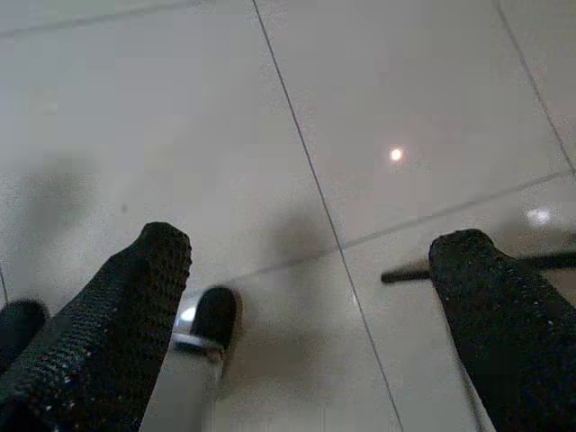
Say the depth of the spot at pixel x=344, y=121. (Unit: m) 0.70 m
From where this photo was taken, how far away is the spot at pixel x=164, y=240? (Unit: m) 0.09 m
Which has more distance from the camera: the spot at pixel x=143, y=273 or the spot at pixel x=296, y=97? the spot at pixel x=296, y=97
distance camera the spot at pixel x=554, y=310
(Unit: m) 0.07 m
